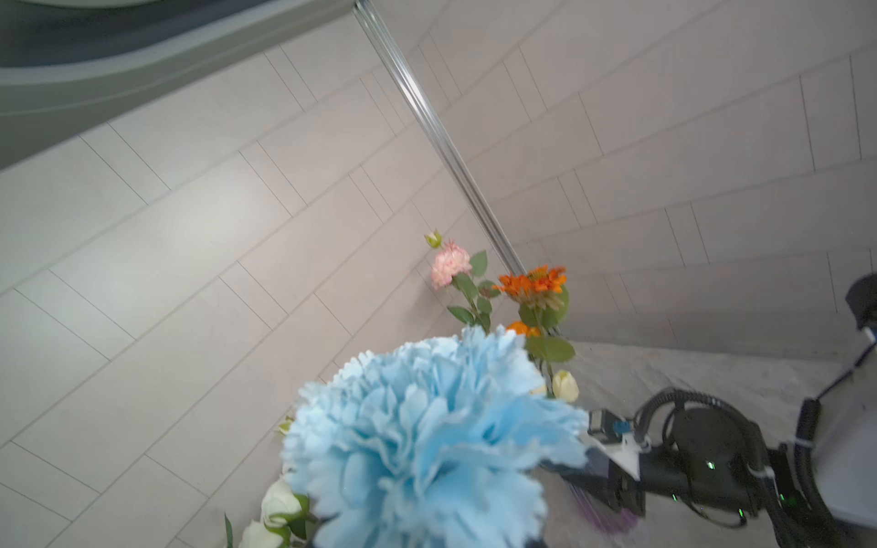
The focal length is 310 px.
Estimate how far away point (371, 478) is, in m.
0.07
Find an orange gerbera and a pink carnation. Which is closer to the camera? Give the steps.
Orange gerbera: pixel (534, 290), depth: about 42.0 cm
Pink carnation: pixel (452, 259), depth: about 51.1 cm
Compare the depths: 42.0 < 51.1
Closer: orange gerbera
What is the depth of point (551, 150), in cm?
63.7
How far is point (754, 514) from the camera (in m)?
0.33
